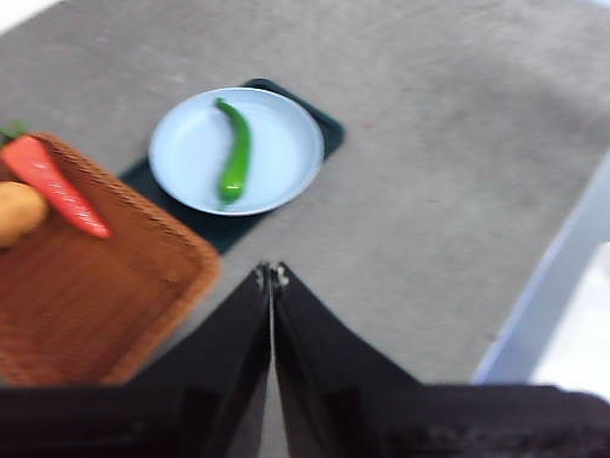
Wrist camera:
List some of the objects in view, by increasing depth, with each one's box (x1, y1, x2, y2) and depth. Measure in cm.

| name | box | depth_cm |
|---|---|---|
| red chili pepper | [0, 135, 110, 239] | 57.4 |
| dark green tray | [120, 78, 345, 253] | 59.6 |
| green chili pepper | [215, 97, 252, 204] | 61.6 |
| light blue plate | [149, 88, 324, 216] | 67.4 |

